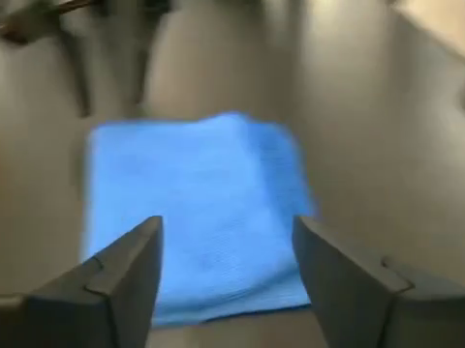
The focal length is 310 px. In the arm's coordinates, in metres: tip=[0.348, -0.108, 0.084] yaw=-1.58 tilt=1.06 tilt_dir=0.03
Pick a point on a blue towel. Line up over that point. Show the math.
Blue towel: pixel (198, 209)
Going straight down, the gripper lands at: (233, 312)
Offset right in the picture ≈ -0.021 m
Offset up in the picture ≈ 0.072 m
Picture right, in the arm's axes = (cos(yaw), sin(yaw)) = (cos(-1.58), sin(-1.58)) = (-0.009, -1.000)
Picture up, in the arm's axes = (-sin(yaw), cos(yaw)) = (1.000, -0.009)
Move = offset right · picture right + offset up · picture up = -0.021 · (-0.009, -1.000) + 0.072 · (1.000, -0.009) = (0.072, 0.020) m
New position = tip + move = (0.348, -0.108) + (0.072, 0.020) = (0.420, -0.088) m
Distance to move = √(0.072² + 0.020²) = 0.075 m
Already lined up (within 0.02 m)? 0.075 ≥ 0.02, so no
